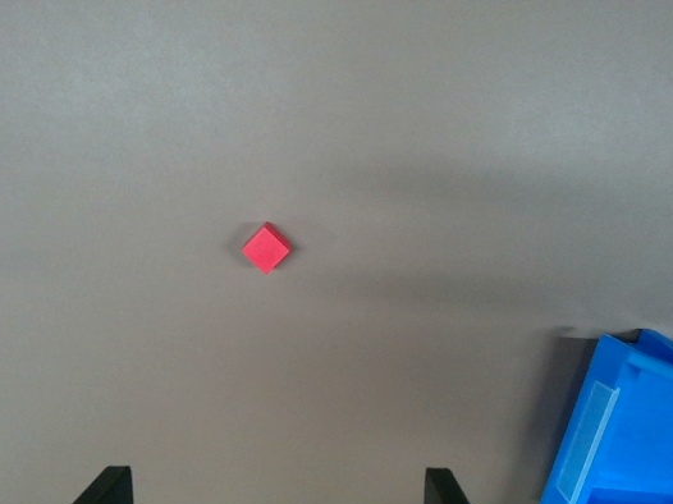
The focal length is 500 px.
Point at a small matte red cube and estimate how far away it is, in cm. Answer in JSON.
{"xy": [265, 250], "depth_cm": 50.4}
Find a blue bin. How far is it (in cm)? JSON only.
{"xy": [630, 493], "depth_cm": 63.4}
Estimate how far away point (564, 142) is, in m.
0.493
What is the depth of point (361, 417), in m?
0.600
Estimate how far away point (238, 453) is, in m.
0.617
